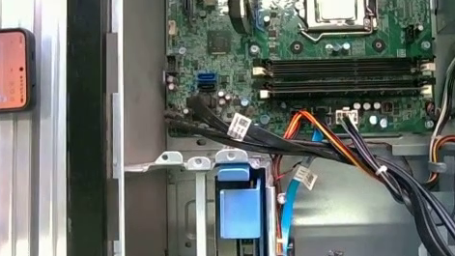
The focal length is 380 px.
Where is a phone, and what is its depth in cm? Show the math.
Pixel: (1, 55)
Endpoints: (1, 30), (1, 111)
Apparent size = 111 - 30 = 81 px
True size ~ 7.7 cm
Depth = focal length * true size / apparent size = 380 * 7.7 / 81 = 36.1 cm
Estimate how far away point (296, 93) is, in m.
0.330
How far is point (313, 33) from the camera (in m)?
0.350
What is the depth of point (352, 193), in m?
0.361
